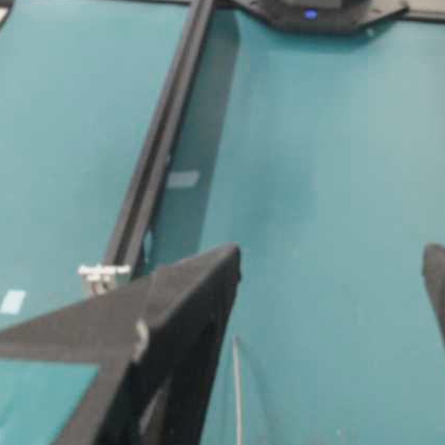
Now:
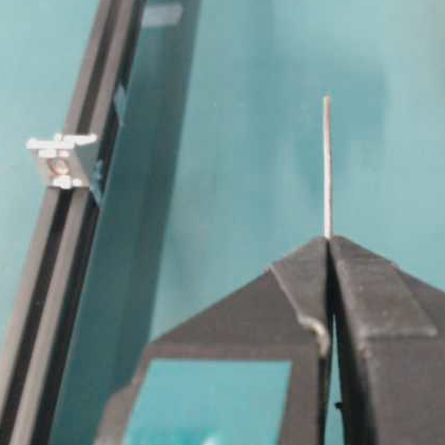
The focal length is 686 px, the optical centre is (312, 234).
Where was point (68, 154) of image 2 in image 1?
[109, 278]
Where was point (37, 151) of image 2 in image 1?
[86, 275]
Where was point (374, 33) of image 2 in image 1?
[355, 197]
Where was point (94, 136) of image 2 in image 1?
[128, 267]
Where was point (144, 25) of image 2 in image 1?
[169, 187]
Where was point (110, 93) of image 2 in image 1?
[141, 235]
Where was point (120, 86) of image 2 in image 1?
[149, 231]
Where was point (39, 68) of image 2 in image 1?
[80, 217]
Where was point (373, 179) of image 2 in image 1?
[353, 311]
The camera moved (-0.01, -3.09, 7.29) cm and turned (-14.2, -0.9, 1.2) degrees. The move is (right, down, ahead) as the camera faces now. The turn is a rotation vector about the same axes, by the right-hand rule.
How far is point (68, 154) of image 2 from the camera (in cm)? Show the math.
Same point in image 1: (109, 278)
Lens distortion: small
Corrected for the turn = (109, 278) rotated by (14.2, 0.9, -1.2) degrees = (117, 111)
Disparity in x = 117 - 68 = 49 px
Pixels from centre = 117 - 312 = -195 px
Depth = (focal length * move right - pixels from centre * move ahead) / disparity = (686 * (-0.01) - (-195) * 7.29) / 49 = (-6.86 - (-1421.55)) / 49 = 1414.69 / 49 = 28.9 cm
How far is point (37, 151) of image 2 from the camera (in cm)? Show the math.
Same point in image 1: (86, 275)
Lens distortion: small
Corrected for the turn = (86, 275) rotated by (14.2, 0.9, -1.2) degrees = (94, 108)
Disparity in x = 94 - 37 = 57 px
Pixels from centre = 94 - 312 = -218 px
Depth = (focal length * move right - pixels from centre * move ahead) / disparity = (686 * (-0.01) - (-218) * 7.29) / 57 = (-6.86 - (-1589.22)) / 57 = 1582.36 / 57 = 27.8 cm
